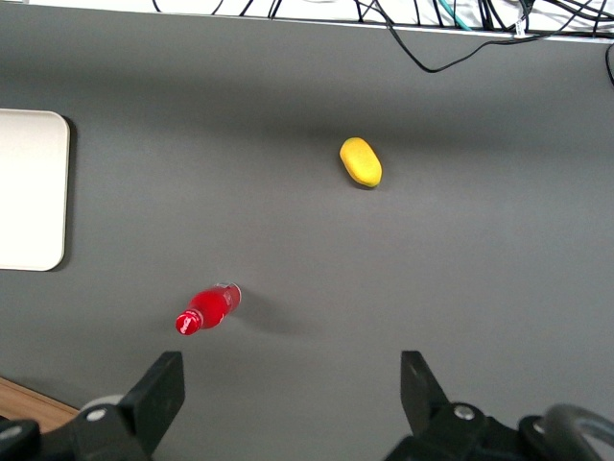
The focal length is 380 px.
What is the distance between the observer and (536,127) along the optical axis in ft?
2.05

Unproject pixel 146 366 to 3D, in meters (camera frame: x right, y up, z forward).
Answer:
(-0.288, -0.240, 0.663)

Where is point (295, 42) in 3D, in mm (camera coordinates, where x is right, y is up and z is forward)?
(-28, 305, 631)

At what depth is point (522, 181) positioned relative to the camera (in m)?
0.63

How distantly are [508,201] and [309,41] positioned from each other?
1.380 feet

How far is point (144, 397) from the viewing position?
111 mm

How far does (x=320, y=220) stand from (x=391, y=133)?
18.6 centimetres

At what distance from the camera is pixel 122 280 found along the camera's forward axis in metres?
0.65

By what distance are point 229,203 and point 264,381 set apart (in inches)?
12.24

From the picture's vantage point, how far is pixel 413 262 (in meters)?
0.64

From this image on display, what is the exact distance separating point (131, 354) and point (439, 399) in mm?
674

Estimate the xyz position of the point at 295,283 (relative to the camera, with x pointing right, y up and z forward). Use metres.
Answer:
(-0.030, -0.094, 0.642)

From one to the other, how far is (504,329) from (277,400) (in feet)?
1.32

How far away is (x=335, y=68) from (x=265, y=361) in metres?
0.51

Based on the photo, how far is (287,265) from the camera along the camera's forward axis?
64.1 cm

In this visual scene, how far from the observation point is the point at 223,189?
64.0 centimetres

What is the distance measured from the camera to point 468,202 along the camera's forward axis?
2.066ft

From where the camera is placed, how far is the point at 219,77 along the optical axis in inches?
25.02
